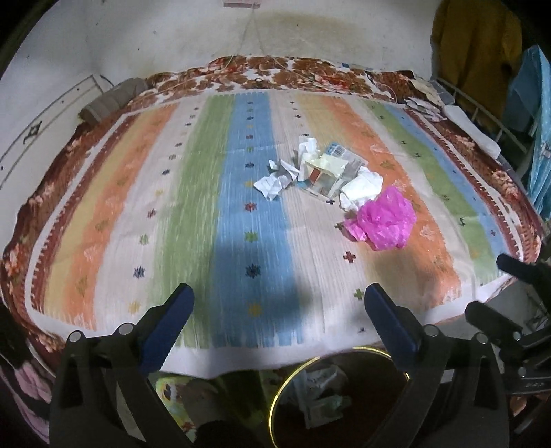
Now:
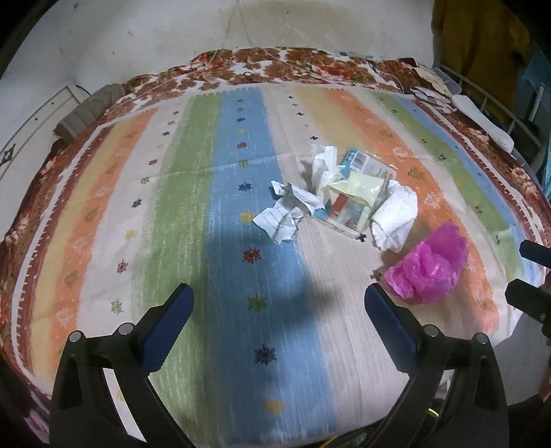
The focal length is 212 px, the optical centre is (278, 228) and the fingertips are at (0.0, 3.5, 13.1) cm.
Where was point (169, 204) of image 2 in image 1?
[192, 173]
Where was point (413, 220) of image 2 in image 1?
[376, 195]
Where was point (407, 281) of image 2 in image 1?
[360, 228]
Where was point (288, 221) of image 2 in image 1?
[277, 183]
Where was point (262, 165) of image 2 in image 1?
[263, 151]
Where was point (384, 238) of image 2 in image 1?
[348, 203]
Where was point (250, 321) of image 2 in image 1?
[245, 247]
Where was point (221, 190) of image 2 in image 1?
[232, 166]
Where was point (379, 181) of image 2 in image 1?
[345, 162]
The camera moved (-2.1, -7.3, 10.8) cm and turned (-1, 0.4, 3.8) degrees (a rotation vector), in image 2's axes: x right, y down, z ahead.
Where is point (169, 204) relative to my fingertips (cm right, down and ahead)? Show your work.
In image 1: (192, 173)
Lens distortion: too large to triangulate
Depth by eye ≈ 30.0 cm
Right of the camera ≈ -17.1 cm
Down from the camera ≈ -3.7 cm
Offset = (right, down, depth) − fingertips = (-17.1, -3.7, 30.0) − (0.0, 3.5, 13.1) = (-17.1, -7.2, 16.9) cm
If I closed now, would that point be between the fingertips? no
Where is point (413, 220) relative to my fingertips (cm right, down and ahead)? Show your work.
In image 1: (376, 195)
Lens distortion: too large to triangulate
Depth by eye ≈ 27.8 cm
Right of the camera ≈ 20.7 cm
Down from the camera ≈ -1.2 cm
Offset = (right, down, depth) − fingertips = (20.7, -1.2, 27.8) − (0.0, 3.5, 13.1) = (20.7, -4.7, 14.7) cm
If I closed now, would that point be between the fingertips? no
